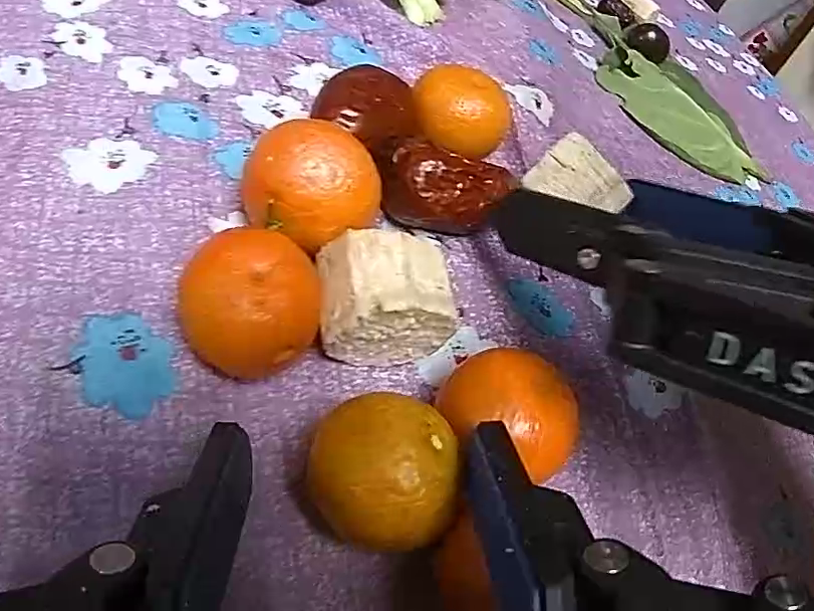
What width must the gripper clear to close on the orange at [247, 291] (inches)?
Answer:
I'd estimate 1.2 in.
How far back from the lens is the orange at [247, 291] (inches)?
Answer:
That's 5.0 in.
